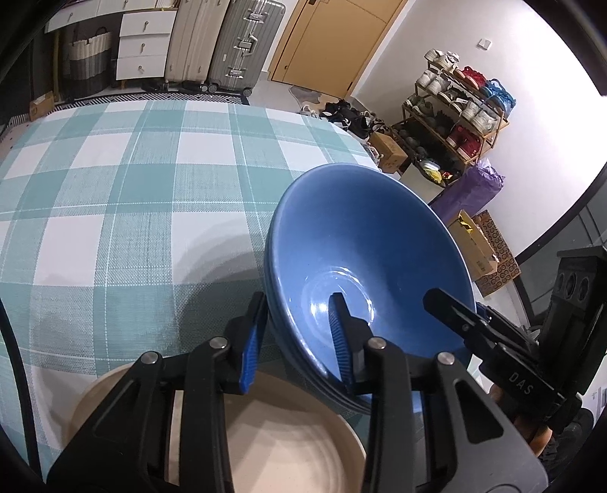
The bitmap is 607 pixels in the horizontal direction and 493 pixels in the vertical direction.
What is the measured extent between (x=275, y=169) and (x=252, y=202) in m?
0.081

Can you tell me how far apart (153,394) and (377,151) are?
1.722 m

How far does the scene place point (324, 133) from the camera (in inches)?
18.63

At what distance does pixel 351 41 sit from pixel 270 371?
2.887m

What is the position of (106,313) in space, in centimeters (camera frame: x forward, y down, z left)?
(14.2, 6.5, 16.4)

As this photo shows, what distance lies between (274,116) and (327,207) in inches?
13.45

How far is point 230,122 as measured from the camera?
36.4cm

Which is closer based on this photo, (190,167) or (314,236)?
(314,236)

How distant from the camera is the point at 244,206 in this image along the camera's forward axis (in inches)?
10.44

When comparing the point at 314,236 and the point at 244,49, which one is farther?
the point at 244,49

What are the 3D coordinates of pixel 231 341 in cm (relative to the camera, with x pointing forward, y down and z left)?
(8.0, 4.0, 2.5)

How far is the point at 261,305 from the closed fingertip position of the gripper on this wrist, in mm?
27

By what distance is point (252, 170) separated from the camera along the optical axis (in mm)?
307

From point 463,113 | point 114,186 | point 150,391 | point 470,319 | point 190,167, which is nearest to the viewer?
point 150,391

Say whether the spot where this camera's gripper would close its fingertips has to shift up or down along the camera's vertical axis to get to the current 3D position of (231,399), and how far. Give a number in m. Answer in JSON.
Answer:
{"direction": "down", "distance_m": 0.088}

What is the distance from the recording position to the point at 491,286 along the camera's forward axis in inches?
52.10

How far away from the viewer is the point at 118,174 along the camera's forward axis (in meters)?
0.221

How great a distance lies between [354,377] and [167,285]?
0.175m

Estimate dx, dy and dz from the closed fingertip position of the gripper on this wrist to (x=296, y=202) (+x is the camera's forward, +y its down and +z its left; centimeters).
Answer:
(1.8, -5.7, 0.0)

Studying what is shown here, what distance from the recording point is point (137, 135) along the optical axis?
267 millimetres

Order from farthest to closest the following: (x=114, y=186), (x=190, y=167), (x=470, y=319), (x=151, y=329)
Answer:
(x=190, y=167)
(x=114, y=186)
(x=151, y=329)
(x=470, y=319)

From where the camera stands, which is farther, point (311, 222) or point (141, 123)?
point (141, 123)

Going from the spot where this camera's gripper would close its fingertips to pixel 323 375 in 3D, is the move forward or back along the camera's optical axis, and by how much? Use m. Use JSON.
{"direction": "back", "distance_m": 0.046}

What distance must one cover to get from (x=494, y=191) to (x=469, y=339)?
1.669 m

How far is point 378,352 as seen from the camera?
0.071 m

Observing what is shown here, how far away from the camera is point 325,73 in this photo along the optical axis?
84.94 inches

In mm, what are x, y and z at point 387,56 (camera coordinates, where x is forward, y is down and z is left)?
(1987, -2152, -1071)
